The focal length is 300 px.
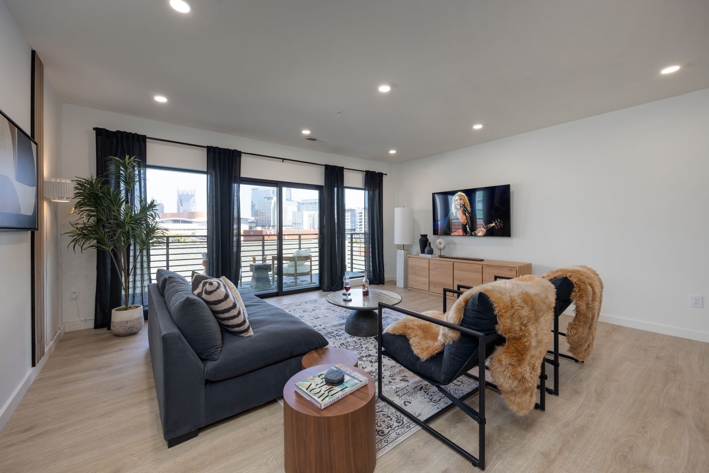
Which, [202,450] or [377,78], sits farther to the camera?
[377,78]

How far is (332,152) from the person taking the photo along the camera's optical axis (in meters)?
5.61

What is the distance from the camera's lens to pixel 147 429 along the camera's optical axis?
5.88 ft

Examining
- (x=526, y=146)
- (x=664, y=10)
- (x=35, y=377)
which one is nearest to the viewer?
(x=664, y=10)

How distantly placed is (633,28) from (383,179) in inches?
178

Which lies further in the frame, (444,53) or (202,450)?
(444,53)

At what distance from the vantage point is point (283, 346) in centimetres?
202

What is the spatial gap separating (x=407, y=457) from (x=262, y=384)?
97 centimetres

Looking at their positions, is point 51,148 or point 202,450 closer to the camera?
point 202,450

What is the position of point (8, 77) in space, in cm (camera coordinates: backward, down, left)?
(-199, -106, 231)

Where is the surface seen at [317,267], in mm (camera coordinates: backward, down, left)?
(-5633, 590, 691)

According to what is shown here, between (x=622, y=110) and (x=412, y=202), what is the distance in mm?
3457

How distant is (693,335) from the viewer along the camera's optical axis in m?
3.19

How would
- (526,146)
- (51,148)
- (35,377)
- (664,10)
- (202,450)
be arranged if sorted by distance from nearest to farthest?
(202,450) → (664,10) → (35,377) → (51,148) → (526,146)

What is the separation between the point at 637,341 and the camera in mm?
3148

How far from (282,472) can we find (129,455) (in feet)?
2.79

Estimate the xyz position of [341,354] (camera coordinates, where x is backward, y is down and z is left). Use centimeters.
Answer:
(-209, 83, 9)

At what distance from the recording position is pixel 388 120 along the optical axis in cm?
391

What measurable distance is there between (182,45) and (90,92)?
5.41 ft

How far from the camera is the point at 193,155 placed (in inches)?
167

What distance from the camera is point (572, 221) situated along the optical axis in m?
4.04

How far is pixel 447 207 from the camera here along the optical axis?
546cm

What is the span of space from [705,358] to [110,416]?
15.9 feet
